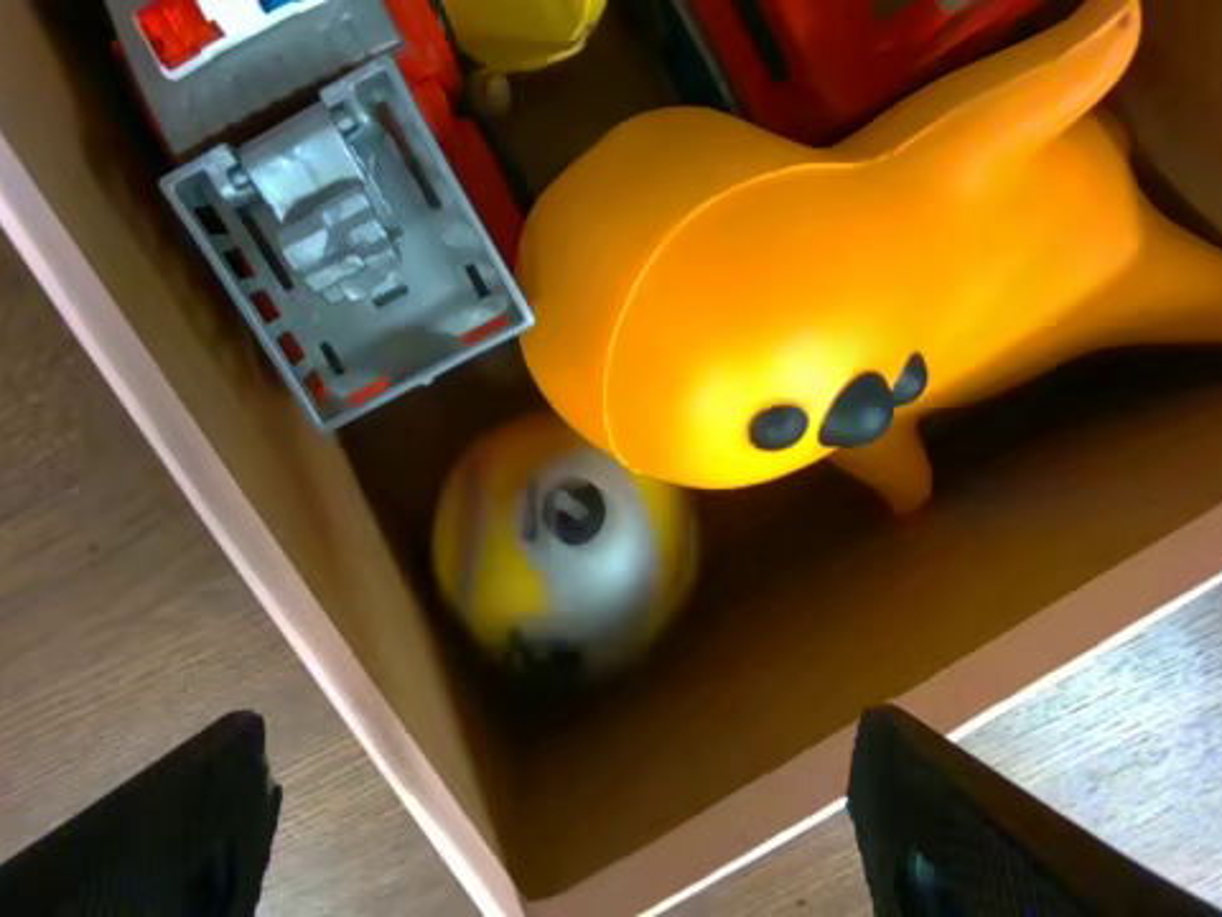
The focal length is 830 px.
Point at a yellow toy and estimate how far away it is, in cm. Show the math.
Location: (563, 543)
Edges: (443, 492), (665, 621)
Span in the image = √((665 - 443)² + (621 - 492)²) = 257 px
True span ≈ 5.4 cm
Distance = focal length · true span / span in the image = 830 · 5.4 / 257 = 17.4 cm
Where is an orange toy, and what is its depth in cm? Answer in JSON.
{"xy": [790, 294], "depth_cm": 12.2}
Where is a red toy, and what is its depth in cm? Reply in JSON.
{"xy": [826, 59], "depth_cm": 15.3}
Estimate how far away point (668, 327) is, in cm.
12.4
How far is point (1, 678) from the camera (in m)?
0.211
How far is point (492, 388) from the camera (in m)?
0.209
